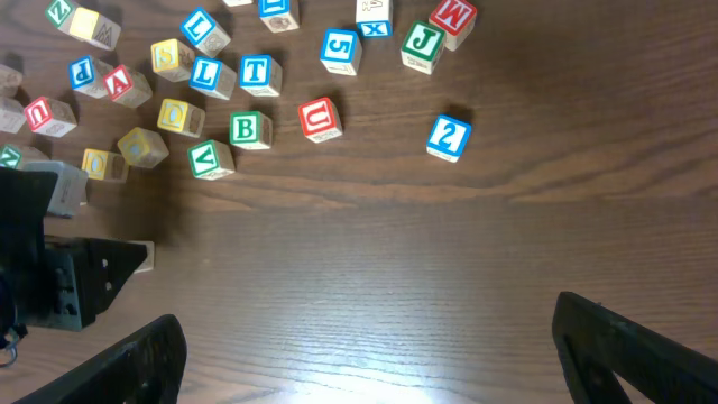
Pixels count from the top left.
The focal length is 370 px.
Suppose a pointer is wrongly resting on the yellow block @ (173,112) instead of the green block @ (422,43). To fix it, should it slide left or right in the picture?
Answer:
Right
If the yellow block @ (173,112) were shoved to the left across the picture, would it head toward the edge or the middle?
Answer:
The edge
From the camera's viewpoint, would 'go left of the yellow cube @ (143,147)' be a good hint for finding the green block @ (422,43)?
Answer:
No
